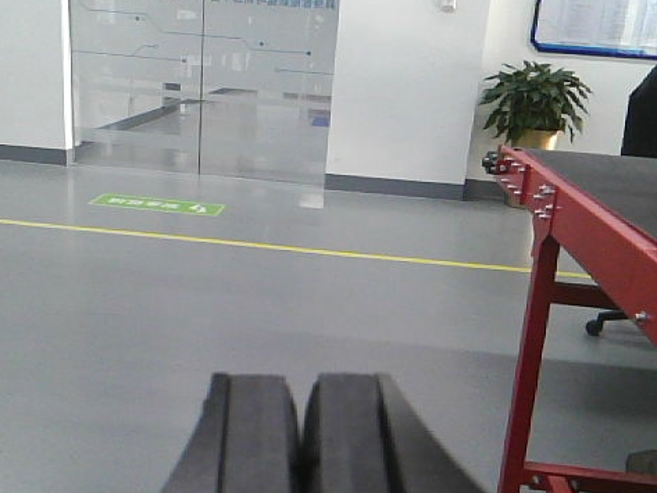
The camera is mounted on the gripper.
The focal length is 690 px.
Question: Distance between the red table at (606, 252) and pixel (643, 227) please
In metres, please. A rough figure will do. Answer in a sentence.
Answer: Taking depth into account, the red table at (606, 252) and pixel (643, 227) are 0.06 m apart.

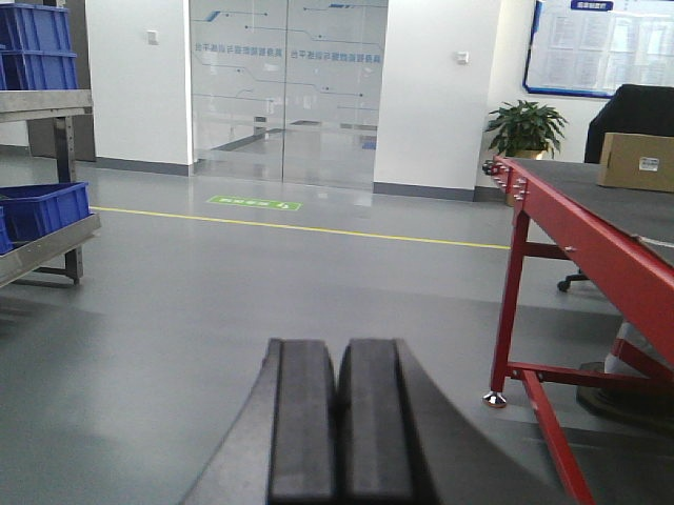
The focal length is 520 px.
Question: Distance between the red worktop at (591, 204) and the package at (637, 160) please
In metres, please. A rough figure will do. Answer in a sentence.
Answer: Taking depth into account, the red worktop at (591, 204) and the package at (637, 160) are 0.38 m apart.

